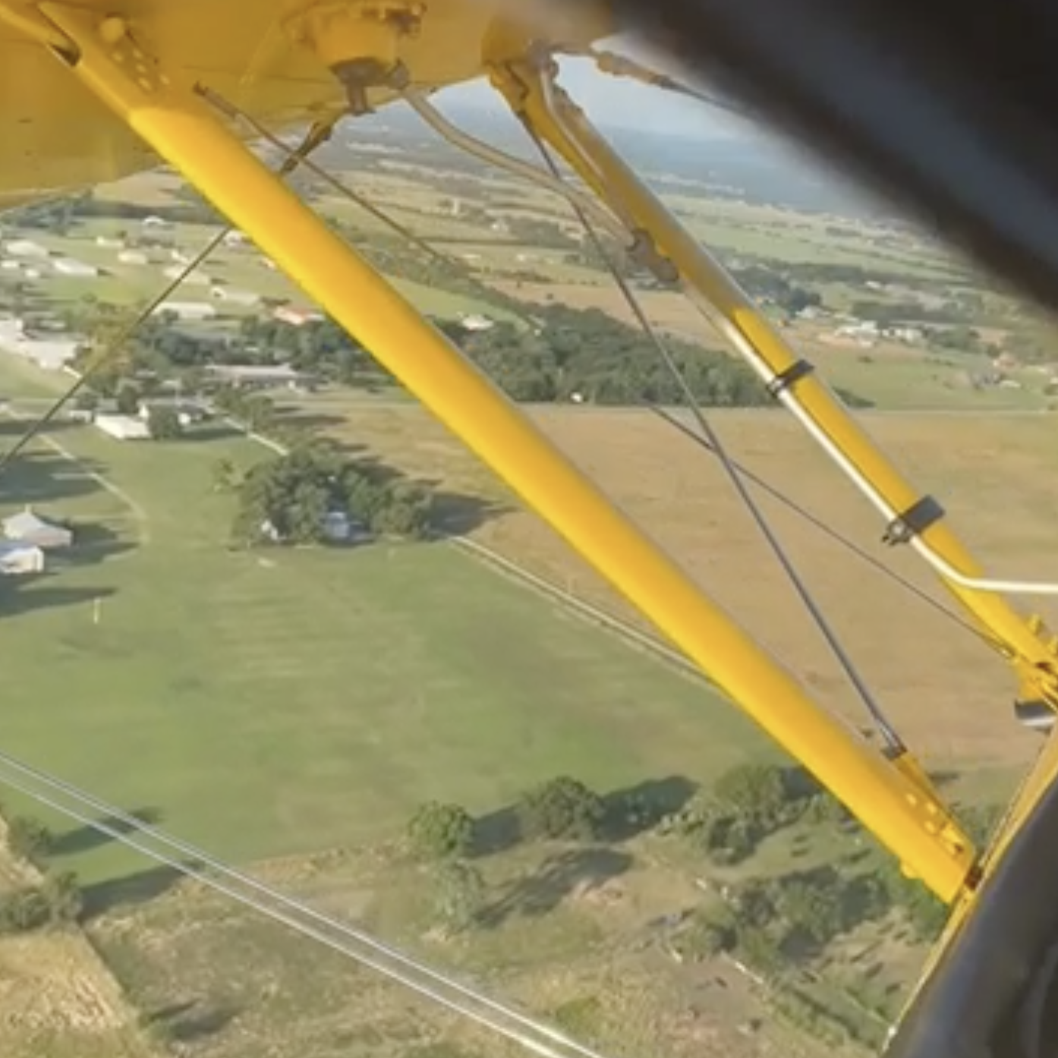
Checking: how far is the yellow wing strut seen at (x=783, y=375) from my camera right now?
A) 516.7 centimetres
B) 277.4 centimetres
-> B
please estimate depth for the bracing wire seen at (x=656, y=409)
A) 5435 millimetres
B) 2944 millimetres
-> B
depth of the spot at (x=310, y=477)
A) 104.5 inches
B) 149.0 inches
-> B
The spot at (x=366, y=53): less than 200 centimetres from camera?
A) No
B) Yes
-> A
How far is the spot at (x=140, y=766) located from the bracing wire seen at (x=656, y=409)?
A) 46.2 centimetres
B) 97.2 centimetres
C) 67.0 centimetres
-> B
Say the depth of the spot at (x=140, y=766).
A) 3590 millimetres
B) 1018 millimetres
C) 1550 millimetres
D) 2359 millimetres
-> A
